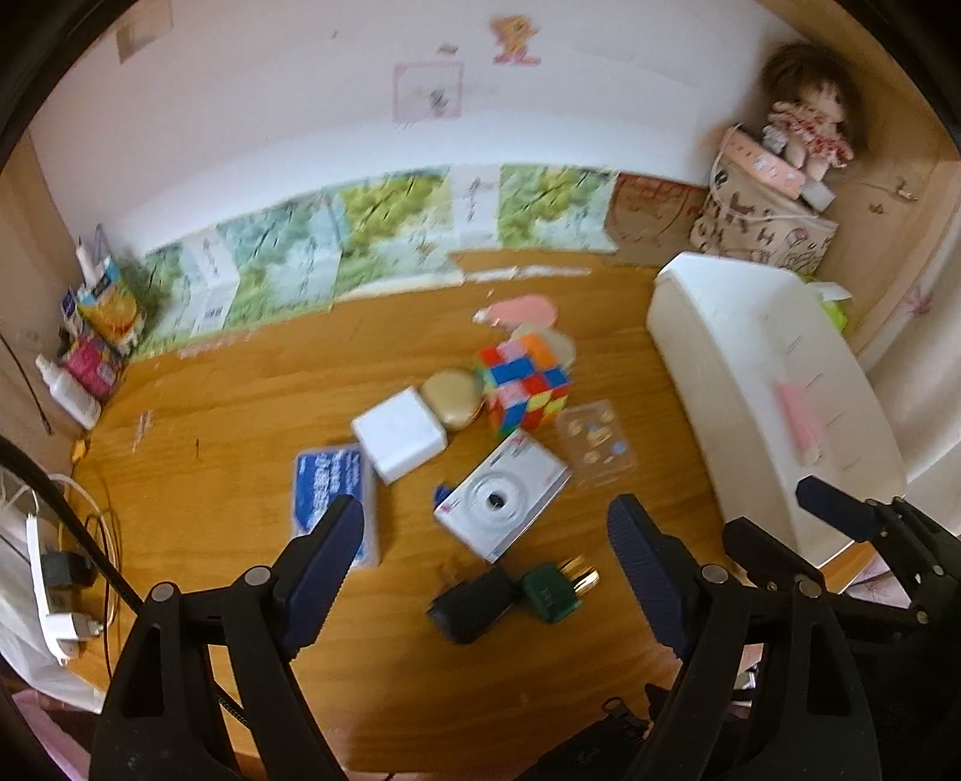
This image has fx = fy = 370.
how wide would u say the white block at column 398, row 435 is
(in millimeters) 57 millimeters.
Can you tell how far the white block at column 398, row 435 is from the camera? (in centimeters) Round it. 27 centimeters.
